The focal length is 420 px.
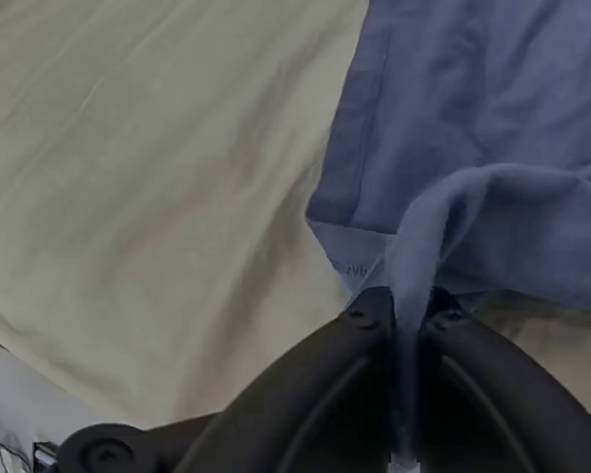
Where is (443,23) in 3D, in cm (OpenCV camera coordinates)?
(8.1, -11.8, 20.0)

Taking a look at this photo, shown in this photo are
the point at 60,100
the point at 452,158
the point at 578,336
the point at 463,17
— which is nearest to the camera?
the point at 578,336

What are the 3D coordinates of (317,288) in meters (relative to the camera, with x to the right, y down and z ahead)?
(0.009, 0.021, 0.172)

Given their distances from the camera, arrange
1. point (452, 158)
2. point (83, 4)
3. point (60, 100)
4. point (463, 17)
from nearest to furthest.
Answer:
point (452, 158) → point (463, 17) → point (60, 100) → point (83, 4)

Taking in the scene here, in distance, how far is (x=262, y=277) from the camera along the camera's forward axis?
179mm

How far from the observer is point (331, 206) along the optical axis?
18.1 centimetres

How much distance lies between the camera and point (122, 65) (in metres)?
0.252

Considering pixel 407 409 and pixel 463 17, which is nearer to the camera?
pixel 407 409

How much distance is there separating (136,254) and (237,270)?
0.052 metres

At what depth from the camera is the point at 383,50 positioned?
8.22 inches

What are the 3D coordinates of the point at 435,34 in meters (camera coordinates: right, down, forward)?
(0.075, -0.110, 0.199)

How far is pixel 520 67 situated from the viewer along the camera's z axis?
186mm

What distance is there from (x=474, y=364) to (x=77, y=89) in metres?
0.281

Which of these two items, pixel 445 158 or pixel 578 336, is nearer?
pixel 578 336

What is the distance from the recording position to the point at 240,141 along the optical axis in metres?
0.207

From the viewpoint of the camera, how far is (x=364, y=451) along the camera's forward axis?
87 mm

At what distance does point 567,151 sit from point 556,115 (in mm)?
23

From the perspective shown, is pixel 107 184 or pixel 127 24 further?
pixel 127 24

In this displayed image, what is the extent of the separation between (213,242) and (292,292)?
4.2 cm

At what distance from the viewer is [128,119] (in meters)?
0.231

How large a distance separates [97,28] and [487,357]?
0.330m

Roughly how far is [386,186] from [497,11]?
0.465 ft

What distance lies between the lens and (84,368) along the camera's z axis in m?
0.179
